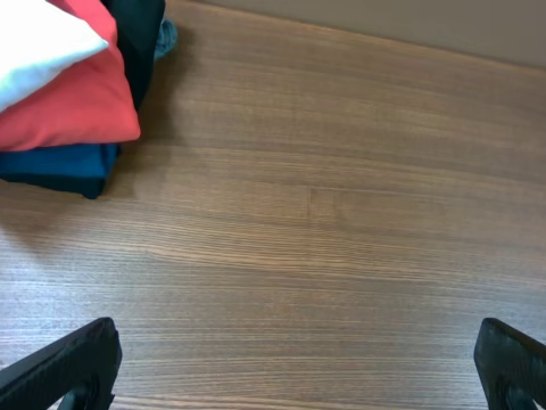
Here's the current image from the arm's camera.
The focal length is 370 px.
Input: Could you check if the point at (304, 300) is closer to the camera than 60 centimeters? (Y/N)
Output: Y
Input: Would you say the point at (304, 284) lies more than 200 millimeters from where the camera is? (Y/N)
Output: Y
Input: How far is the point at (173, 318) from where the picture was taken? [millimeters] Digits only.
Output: 352
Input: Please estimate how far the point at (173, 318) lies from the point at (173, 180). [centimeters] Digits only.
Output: 15
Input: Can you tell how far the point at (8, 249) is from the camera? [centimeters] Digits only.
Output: 36
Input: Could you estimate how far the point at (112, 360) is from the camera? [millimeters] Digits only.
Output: 95
